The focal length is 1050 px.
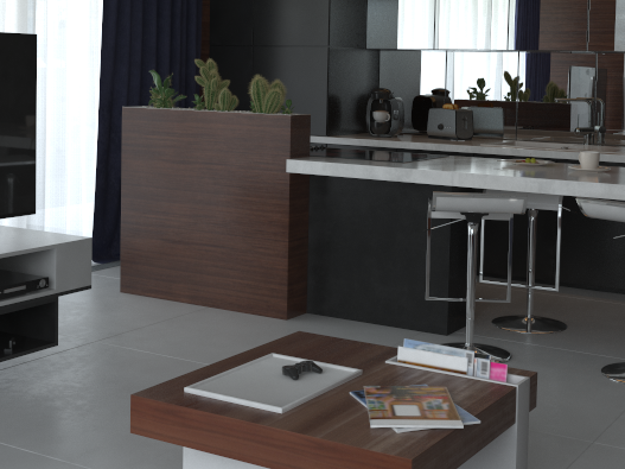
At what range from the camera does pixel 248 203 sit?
503 centimetres

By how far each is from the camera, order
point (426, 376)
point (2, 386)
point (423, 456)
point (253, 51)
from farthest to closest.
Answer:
point (253, 51)
point (2, 386)
point (426, 376)
point (423, 456)

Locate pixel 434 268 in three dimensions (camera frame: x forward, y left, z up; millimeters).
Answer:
(4747, -551, -152)

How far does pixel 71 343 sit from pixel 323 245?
1257 mm

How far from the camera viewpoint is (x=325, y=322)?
497 centimetres

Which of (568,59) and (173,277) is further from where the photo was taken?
(568,59)

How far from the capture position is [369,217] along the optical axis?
4890 millimetres

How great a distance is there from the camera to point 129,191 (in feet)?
17.8

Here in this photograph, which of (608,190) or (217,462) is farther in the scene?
(608,190)

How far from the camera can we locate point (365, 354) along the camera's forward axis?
3.15m

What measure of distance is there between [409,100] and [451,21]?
0.66m

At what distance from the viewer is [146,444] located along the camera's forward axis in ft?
11.0

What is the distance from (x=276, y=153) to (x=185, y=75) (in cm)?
213

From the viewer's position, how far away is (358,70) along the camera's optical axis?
6784 millimetres

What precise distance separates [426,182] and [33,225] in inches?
99.3

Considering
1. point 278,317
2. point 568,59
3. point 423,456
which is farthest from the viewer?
point 568,59

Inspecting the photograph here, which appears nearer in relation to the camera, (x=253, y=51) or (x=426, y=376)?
(x=426, y=376)

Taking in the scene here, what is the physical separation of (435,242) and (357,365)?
69.7 inches

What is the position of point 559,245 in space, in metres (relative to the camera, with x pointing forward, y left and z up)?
(4.67, -1.10, -0.05)

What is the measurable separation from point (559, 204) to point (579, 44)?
181cm

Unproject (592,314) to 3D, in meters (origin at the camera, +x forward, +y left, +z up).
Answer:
(5.23, -1.39, -0.39)

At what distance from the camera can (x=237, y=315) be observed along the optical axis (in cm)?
508

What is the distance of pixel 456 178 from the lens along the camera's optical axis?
14.5ft
